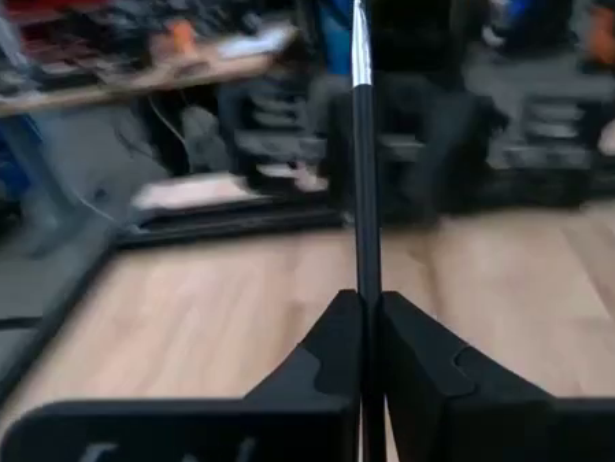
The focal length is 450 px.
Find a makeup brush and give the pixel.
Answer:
[363,150]

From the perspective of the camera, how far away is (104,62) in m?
1.821

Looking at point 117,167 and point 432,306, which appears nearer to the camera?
point 432,306

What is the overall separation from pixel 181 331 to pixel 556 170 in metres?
0.352

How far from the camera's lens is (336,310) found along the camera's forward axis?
9.3cm

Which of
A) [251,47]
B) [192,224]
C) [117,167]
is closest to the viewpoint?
[192,224]

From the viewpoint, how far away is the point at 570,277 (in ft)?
1.243

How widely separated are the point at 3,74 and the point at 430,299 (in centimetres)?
241.5

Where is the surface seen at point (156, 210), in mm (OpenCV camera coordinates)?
(-202, -27, 608)

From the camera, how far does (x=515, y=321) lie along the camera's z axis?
1.165ft

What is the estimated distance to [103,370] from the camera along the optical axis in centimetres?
41.2

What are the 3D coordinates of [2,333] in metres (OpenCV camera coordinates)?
(-1.264, 0.427, 1.887)

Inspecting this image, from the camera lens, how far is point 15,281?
2.200 metres

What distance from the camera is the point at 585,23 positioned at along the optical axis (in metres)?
2.973

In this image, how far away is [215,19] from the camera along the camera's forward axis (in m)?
2.159

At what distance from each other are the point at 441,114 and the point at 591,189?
0.358 m

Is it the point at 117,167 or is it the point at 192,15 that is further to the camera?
the point at 117,167

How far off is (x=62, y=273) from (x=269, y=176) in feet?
7.426
